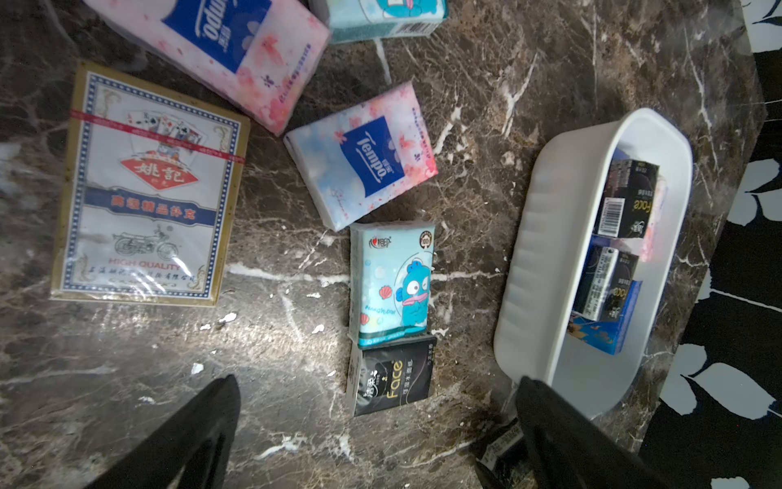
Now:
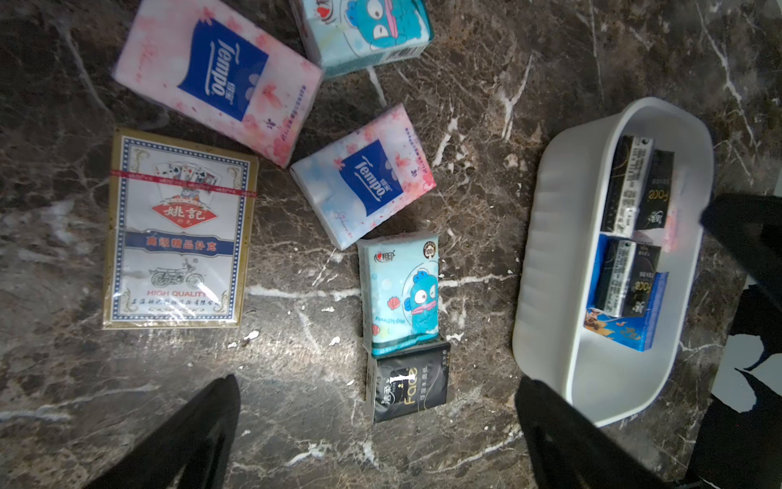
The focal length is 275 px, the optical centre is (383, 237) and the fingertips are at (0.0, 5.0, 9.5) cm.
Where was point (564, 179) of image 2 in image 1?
[559, 182]
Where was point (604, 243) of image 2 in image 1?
[589, 248]
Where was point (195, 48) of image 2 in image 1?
out of view
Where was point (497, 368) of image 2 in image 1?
[477, 365]
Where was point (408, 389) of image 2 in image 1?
[392, 383]
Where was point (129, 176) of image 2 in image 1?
[94, 121]
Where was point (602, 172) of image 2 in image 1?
[599, 177]
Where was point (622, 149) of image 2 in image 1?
[615, 157]
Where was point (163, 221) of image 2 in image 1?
[133, 179]
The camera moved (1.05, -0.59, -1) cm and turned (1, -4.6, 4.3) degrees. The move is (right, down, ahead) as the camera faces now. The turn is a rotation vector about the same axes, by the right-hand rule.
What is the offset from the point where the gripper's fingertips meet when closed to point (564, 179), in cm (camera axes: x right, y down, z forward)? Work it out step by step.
Same point in image 1: (559, 182)
Lens distortion: small
With the camera's turn undone = (559, 182) rotated by (-1, 4.6, -4.3) degrees = (586, 169)
Parallax in x = 586 - 564 = 22 px
Pixels from centre = 586 - 383 = 203 px
Depth = (focal length × move right - pixels from centre × move ahead) / parallax = (275 × 1.05 - 203 × (-1)) / 22 = (288.75 - (-203)) / 22 = 491.75 / 22 = 22.4 cm
Right of the camera ≈ 14.8 cm
Down from the camera ≈ -4.4 cm
From the fingertips = (right, down, depth) - fingertips = (14.8, -4.4, 22.4) - (0.0, 5.0, 9.5) = (14.8, -9.4, 12.9) cm
Between the fingers? no
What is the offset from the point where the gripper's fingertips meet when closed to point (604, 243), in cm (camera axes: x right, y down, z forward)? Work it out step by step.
Same point in image 1: (589, 248)
Lens distortion: small
With the camera's turn undone = (589, 248) rotated by (-1, 4.6, -4.3) degrees = (626, 236)
Parallax in x = 626 - 604 = 22 px
Pixels from centre = 626 - 383 = 243 px
Depth = (focal length × move right - pixels from centre × move ahead) / parallax = (275 × 1.05 - 243 × (-1)) / 22 = (288.75 - (-243)) / 22 = 531.75 / 22 = 24.2 cm
Right of the camera = (x - centre x) × depth / focal length = (604 - 383) × 24.2 / 275 = 19.4 cm
Down from the camera = (y - centre y) × depth / focal length = (243 - 237) × 24.2 / 275 = 0.5 cm
From the fingertips = (right, down, depth) - fingertips = (19.4, 0.5, 24.2) - (0.0, 5.0, 9.5) = (19.4, -4.5, 14.7) cm
Between the fingers? no
